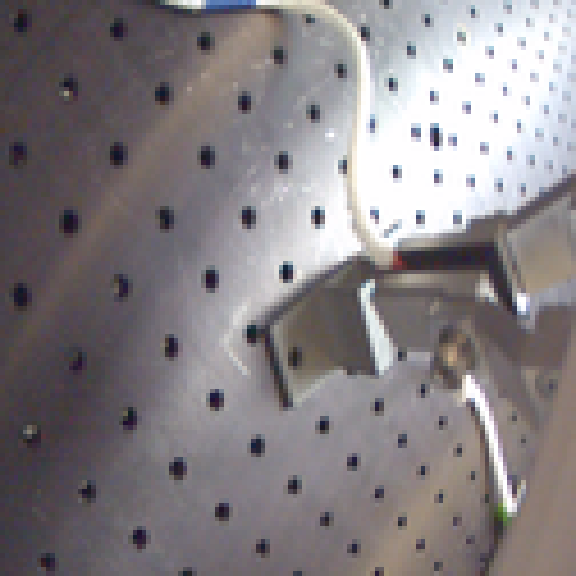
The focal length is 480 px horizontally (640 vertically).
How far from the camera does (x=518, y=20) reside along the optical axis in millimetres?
313

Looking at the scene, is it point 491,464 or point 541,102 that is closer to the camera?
point 491,464

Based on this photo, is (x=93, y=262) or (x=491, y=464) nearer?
(x=93, y=262)

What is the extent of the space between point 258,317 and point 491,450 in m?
0.192

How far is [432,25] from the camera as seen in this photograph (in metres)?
0.251

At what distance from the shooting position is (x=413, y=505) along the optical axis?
25.0cm

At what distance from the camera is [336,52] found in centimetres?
21.0

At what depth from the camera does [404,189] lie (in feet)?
0.780

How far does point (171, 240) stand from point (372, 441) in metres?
0.124

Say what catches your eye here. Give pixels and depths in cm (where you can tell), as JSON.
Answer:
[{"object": "fixture", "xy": [340, 331], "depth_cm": 20.0}, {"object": "cable", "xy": [358, 180]}]

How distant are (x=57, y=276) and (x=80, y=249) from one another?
1.0 centimetres

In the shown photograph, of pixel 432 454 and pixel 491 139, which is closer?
pixel 432 454

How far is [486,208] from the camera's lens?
0.929ft

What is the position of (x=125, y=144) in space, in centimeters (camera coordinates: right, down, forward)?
(-5.6, -3.7, 15.7)

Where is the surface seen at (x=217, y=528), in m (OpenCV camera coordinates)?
(-0.028, 0.072, 0.181)

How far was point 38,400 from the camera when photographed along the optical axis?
0.466 ft

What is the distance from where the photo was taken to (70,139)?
146 mm

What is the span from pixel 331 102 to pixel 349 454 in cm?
12.2
